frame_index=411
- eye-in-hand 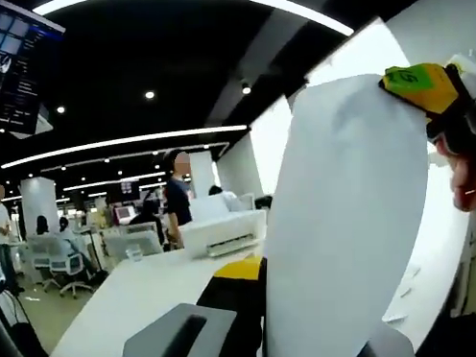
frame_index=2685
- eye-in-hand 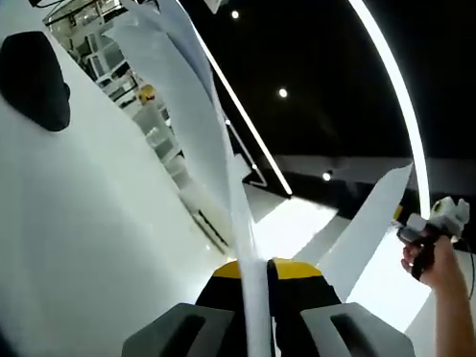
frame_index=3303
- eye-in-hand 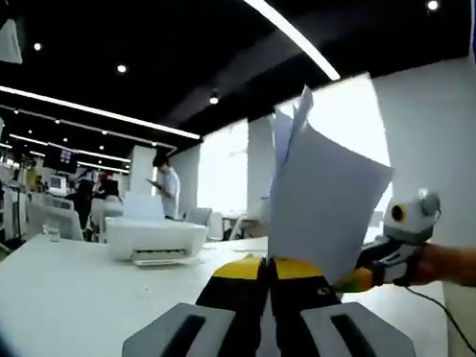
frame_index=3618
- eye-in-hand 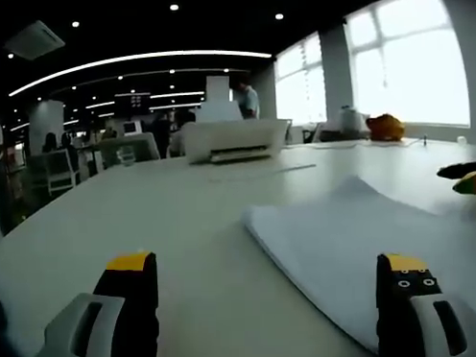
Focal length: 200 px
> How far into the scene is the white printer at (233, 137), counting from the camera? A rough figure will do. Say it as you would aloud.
seventy-nine centimetres
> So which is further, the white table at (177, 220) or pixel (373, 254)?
the white table at (177, 220)
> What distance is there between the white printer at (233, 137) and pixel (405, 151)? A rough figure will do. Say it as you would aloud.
seventy-seven centimetres
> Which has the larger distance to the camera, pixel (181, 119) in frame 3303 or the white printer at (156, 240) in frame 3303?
pixel (181, 119) in frame 3303
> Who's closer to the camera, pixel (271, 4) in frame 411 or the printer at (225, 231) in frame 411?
the printer at (225, 231) in frame 411
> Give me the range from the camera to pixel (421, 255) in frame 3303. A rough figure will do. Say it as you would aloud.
seventeen centimetres
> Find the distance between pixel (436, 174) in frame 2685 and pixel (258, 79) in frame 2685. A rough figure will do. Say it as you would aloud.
three hundred twenty-five centimetres
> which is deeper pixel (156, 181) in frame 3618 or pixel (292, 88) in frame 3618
pixel (292, 88) in frame 3618
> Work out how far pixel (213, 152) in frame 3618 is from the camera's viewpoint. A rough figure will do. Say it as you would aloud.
eighty centimetres
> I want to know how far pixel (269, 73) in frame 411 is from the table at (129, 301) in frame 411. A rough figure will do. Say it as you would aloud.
three hundred forty-one centimetres
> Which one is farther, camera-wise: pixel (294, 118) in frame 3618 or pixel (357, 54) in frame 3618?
pixel (294, 118) in frame 3618
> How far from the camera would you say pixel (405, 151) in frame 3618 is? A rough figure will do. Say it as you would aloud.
sixty-six centimetres
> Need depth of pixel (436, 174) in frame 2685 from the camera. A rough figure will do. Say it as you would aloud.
one hundred fifty-four centimetres
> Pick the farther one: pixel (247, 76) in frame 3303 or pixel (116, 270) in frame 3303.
pixel (247, 76) in frame 3303
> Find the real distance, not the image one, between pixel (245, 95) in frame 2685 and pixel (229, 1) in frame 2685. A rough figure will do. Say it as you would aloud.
two hundred four centimetres
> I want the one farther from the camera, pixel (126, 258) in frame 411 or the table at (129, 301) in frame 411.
pixel (126, 258) in frame 411
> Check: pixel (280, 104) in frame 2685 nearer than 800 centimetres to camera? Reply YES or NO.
YES
